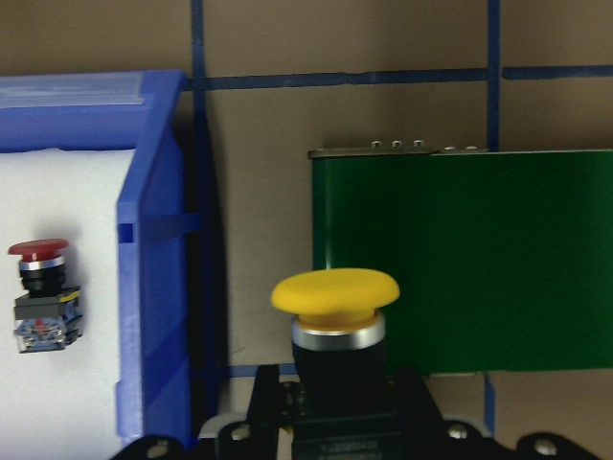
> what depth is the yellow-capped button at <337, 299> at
14.2 centimeters
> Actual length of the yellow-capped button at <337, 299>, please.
4.2 centimeters
